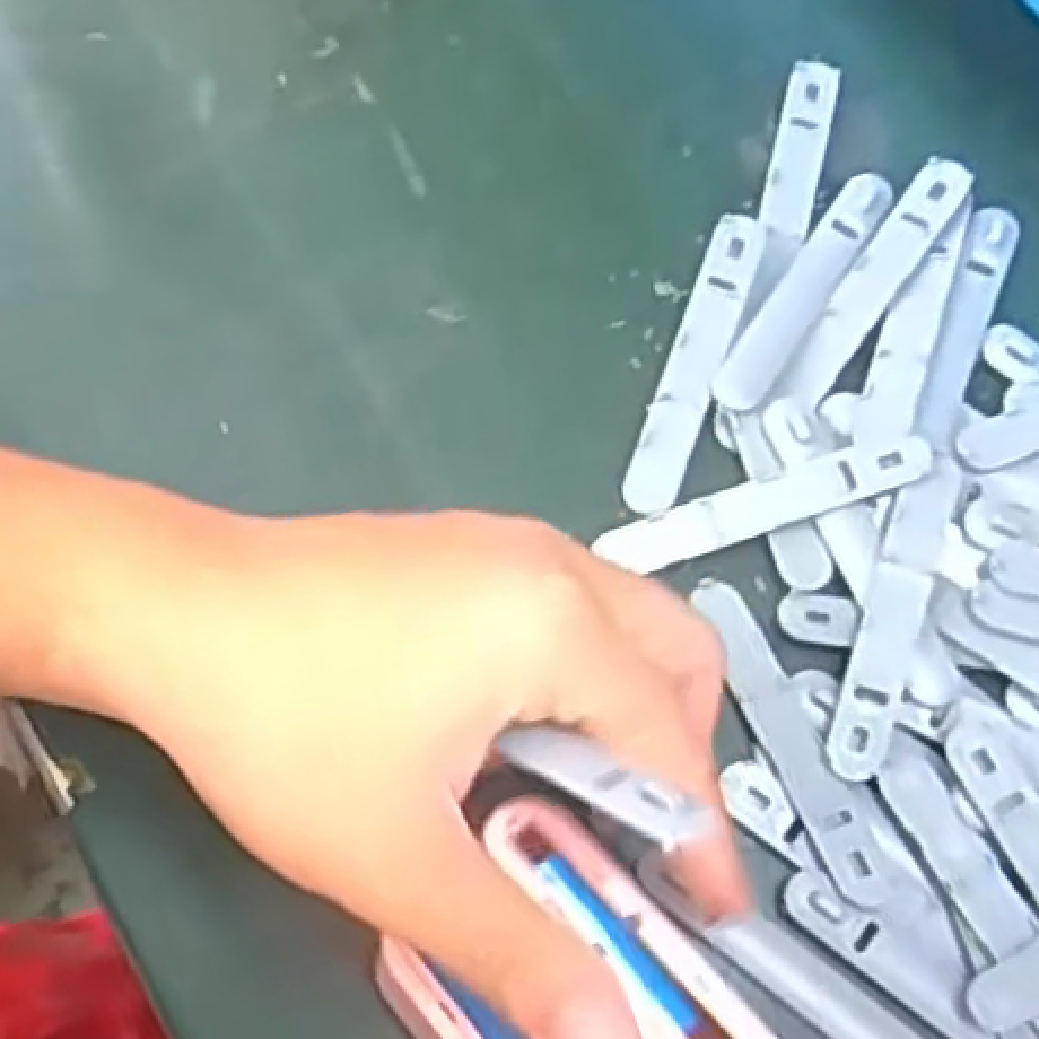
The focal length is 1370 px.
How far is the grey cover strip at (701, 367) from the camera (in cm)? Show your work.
Endpoints: (748, 216), (639, 515)
Physical span ≈ 9.2 cm
Span in the image = sqrt((748 - 639)^2 + (515 - 216)^2) = 318 px
Distance from the camera = focal length * physical span / span in the image = 1370 * 9.2 / 318 = 39.6 cm
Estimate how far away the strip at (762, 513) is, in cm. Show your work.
Endpoints: (606, 560), (930, 447)
Physical span ≈ 9.5 cm
Span in the image = sqrt((930 - 606)^2 + (560 - 447)^2) = 343 px
Distance from the camera = focal length * physical span / span in the image = 1370 * 9.5 / 343 = 37.9 cm
